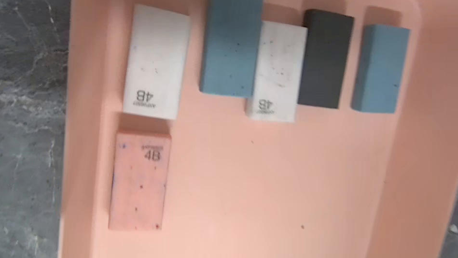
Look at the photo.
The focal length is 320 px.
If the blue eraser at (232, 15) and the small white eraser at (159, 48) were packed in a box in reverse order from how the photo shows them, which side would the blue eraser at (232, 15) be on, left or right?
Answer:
left
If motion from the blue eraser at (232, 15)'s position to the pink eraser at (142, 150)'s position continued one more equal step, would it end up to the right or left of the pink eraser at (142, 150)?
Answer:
left
